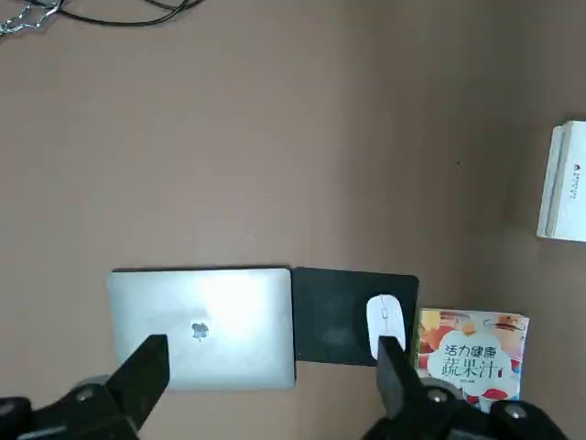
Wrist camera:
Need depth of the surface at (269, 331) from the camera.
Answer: It's 58.8 centimetres away.
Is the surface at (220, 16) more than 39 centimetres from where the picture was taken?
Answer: Yes
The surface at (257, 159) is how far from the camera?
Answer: Approximately 56.1 centimetres.
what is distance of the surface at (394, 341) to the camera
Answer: The camera is 13.1 centimetres from the surface at (394, 341).
